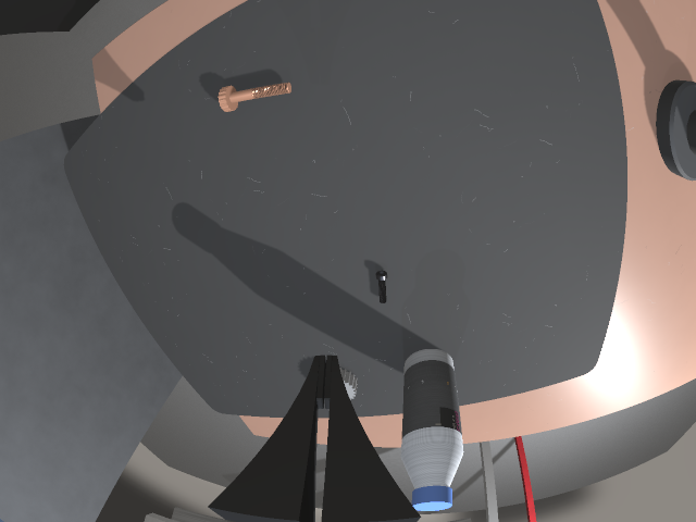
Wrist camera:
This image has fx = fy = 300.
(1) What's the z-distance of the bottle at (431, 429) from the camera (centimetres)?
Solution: Depth: 19.5 centimetres.
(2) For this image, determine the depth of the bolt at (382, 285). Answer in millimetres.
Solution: Close to 237 millimetres.
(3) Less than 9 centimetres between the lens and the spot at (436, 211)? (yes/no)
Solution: No.
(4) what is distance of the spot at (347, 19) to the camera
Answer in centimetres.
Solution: It's about 15.1 centimetres away.
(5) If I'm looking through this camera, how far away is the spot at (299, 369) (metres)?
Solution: The spot at (299, 369) sits about 0.316 metres away.
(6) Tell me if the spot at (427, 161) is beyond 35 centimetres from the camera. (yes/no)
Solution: No.
